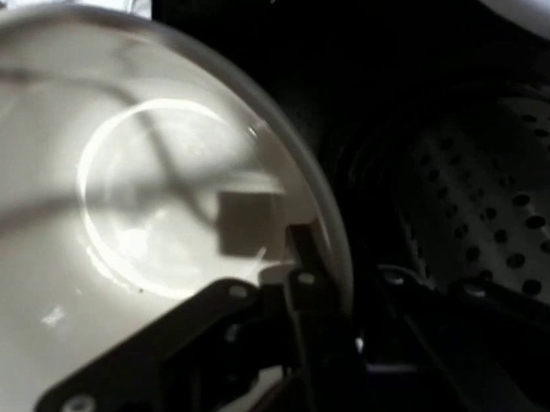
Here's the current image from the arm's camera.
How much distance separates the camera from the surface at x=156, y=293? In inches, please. about 8.6 inches
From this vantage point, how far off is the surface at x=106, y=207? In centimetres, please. about 20.4 centimetres
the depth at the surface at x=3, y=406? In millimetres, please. about 165 millimetres
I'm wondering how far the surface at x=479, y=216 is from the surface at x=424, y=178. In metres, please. about 0.056 metres
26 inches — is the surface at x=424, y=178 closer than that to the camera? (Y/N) Y
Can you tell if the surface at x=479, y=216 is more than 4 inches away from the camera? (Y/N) Y
